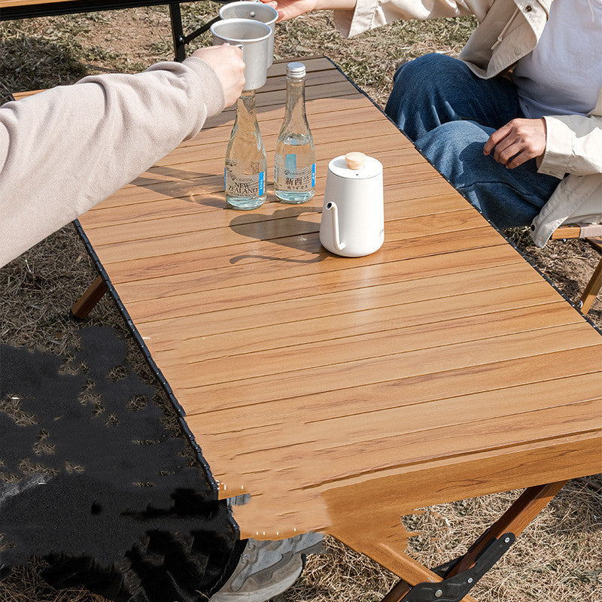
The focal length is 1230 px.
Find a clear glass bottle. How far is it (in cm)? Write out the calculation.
Pixel: (295, 144)
Edge pixels: (293, 204), (296, 62)
Apparent size = √((296 - 293)² + (204 - 62)²) = 142 px
Physical size ≈ 22.1 cm
Depth = focal length · physical size / apparent size = 1230 · 22.1 / 142 = 191.4 cm
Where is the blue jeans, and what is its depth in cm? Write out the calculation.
Pixel: (464, 134)
Edge pixels: (410, 62), (532, 218)
Apparent size = √((532 - 410)² + (218 - 62)²) = 198 px
Physical size ≈ 39.7 cm
Depth = focal length · physical size / apparent size = 1230 · 39.7 / 198 = 246.6 cm
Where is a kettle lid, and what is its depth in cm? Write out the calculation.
Pixel: (355, 166)
Edge pixels: (328, 165), (381, 167)
Apparent size = √((381 - 328)² + (167 - 165)²) = 53 px
Physical size ≈ 7.7 cm
Depth = focal length · physical size / apparent size = 1230 · 7.7 / 53 = 178.7 cm
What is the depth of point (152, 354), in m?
1.683
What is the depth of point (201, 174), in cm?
205.6
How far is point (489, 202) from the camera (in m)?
2.316
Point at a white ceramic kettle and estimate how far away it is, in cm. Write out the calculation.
Pixel: (353, 206)
Edge pixels: (351, 256), (356, 153)
Apparent size = √((356 - 351)² + (256 - 153)²) = 103 px
Physical size ≈ 15.1 cm
Depth = focal length · physical size / apparent size = 1230 · 15.1 / 103 = 180.3 cm
